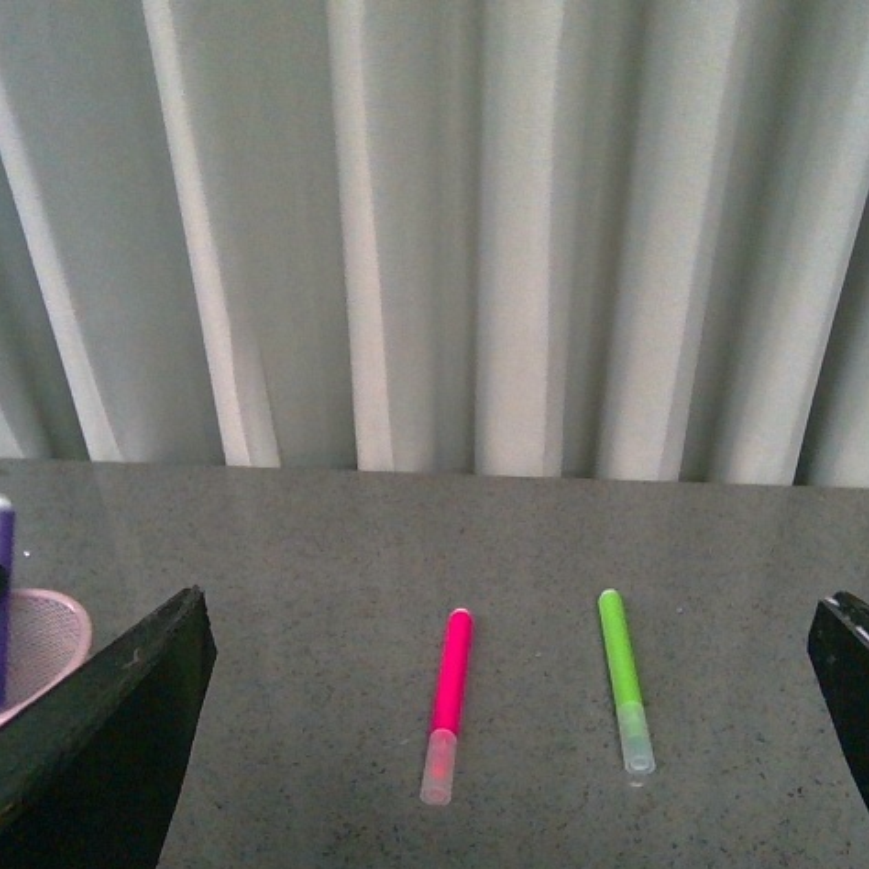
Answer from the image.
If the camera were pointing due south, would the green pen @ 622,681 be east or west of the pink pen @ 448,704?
west

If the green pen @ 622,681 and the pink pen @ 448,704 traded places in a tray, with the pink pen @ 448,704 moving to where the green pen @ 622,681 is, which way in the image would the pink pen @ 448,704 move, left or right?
right

